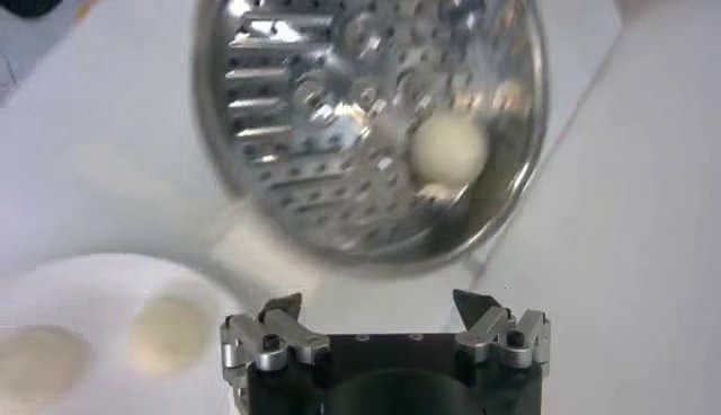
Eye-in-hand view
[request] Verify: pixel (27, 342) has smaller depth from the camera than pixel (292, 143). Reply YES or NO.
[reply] NO
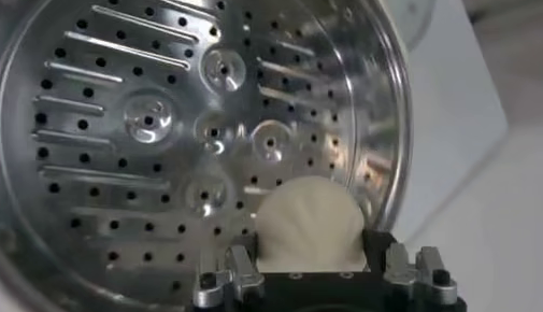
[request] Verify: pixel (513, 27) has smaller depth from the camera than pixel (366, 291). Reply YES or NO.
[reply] NO
